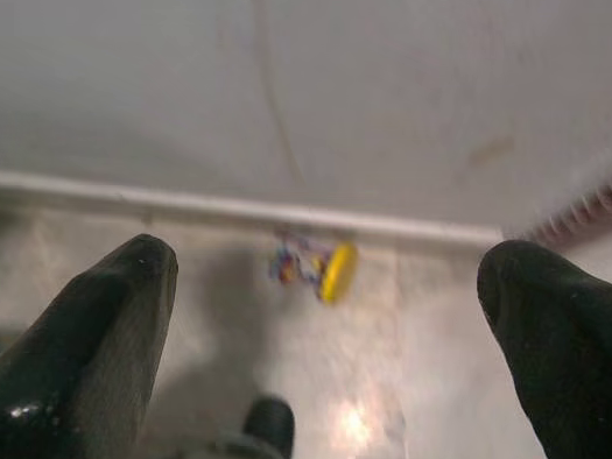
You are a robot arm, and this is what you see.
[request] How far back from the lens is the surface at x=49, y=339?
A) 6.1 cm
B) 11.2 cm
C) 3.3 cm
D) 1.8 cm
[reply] A) 6.1 cm
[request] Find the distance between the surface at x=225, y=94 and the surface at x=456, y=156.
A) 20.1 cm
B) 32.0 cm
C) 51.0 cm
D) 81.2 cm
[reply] A) 20.1 cm
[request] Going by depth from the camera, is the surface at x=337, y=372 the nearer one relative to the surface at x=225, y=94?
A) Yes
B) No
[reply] B) No
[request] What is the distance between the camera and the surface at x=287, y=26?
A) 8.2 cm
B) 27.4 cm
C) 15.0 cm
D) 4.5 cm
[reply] B) 27.4 cm
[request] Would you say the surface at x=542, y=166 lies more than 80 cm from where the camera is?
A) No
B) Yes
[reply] A) No
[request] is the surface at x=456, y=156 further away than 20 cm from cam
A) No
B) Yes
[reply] B) Yes
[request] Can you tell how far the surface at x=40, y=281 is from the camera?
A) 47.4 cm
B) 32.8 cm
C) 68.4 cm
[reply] C) 68.4 cm
